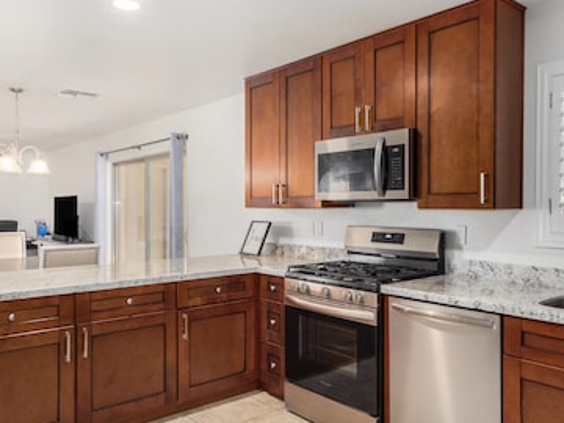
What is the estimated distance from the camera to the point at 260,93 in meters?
3.87

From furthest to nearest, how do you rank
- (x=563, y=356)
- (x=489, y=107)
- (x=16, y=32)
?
(x=16, y=32) > (x=489, y=107) > (x=563, y=356)

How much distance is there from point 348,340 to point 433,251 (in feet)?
2.43

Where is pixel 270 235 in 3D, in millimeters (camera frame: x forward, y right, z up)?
(4315, -104, -213)

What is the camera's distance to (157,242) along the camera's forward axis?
6063mm

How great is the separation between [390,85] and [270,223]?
5.55 ft

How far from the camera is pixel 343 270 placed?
121 inches

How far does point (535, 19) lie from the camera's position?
264cm

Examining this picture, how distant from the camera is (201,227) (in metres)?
5.14

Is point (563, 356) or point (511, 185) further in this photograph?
point (511, 185)

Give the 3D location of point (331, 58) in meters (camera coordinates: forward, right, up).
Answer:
(3.29, 0.33, 1.02)

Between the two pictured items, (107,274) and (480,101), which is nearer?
(480,101)

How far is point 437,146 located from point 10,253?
4580 mm

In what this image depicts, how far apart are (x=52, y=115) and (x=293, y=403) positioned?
4261 millimetres

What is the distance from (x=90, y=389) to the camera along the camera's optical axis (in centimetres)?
272

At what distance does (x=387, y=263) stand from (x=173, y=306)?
139cm

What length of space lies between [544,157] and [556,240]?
0.44 m

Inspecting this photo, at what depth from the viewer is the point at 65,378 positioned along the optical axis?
8.62 feet

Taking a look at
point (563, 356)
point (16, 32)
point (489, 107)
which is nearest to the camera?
point (563, 356)

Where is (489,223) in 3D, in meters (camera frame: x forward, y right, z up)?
(2.79, 1.17, -0.07)

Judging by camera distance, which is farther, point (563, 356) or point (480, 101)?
point (480, 101)

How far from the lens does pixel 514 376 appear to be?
209 cm

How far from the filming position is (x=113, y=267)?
3.36m
